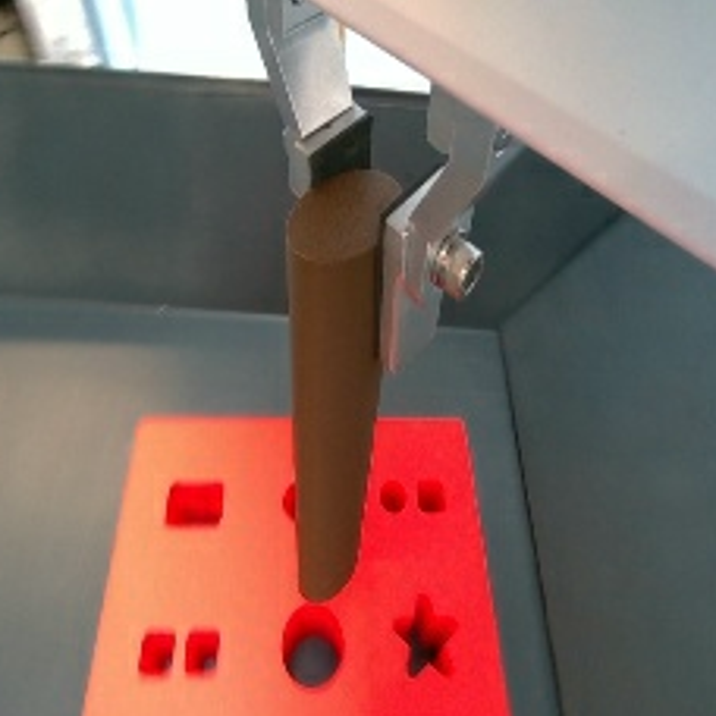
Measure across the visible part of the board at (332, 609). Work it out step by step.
Physical span ≈ 22.6 cm
Endpoints: (105, 609), (491, 609)
Span in pixels = 491 - 105 = 386 px
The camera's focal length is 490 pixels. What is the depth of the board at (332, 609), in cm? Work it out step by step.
Depth = focal length * physical span / span in pixels = 490 * 22.6 / 386 = 28.7 cm
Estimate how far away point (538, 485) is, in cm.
37.5
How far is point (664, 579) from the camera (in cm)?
29.2
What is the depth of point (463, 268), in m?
0.111
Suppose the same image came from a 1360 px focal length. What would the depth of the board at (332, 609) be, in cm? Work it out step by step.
Depth = focal length * physical span / span in pixels = 1360 * 22.6 / 386 = 79.6 cm
